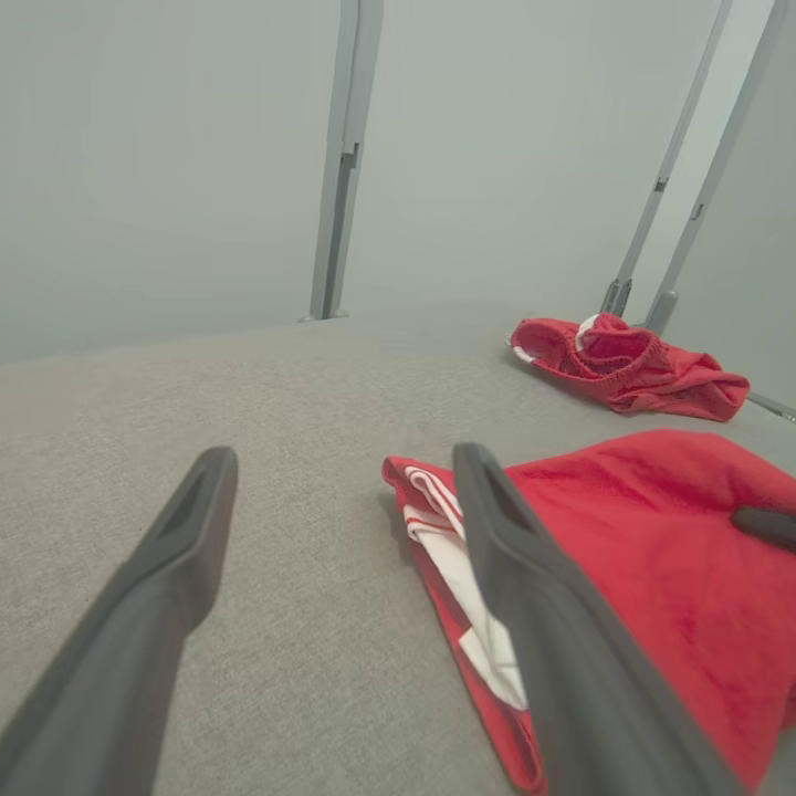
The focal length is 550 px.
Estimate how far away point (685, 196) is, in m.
1.17
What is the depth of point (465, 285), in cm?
105.3
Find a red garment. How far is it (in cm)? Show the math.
Location: (631, 372)
Opposite edges: (520, 323), (734, 413)
Apparent size = √((734 − 520)² + (413 − 323)²) = 232 px
True size ≈ 19.3 cm
Distance from the camera = focal length × true size ÷ apparent size = 550 × 19.3 ÷ 232 = 45.8 cm
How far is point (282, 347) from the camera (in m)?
0.45
